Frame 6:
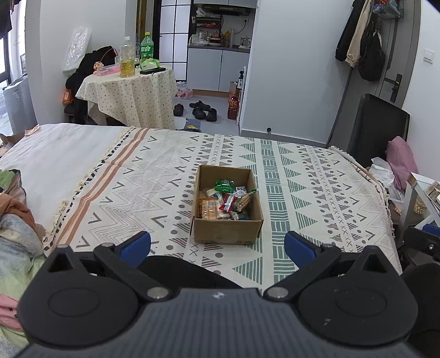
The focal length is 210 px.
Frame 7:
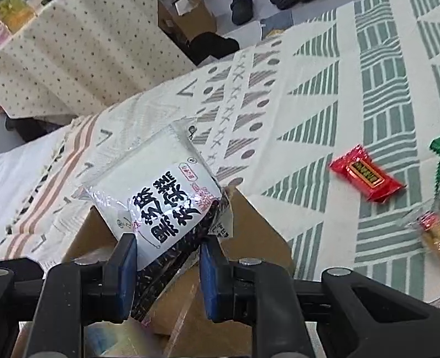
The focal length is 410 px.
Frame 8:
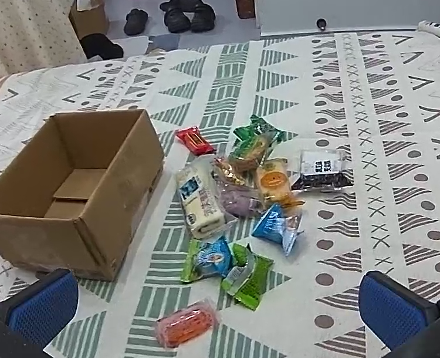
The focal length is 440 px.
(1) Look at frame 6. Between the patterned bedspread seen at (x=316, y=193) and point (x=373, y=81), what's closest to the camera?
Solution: The patterned bedspread seen at (x=316, y=193)
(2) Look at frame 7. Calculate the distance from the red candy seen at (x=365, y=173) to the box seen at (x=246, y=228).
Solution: 13.1 centimetres
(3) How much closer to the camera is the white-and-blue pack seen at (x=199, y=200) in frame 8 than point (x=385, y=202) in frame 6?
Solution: 13.3 centimetres
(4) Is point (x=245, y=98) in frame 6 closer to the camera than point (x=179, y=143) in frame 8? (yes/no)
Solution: No
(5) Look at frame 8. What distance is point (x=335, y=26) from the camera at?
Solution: 171.6 centimetres
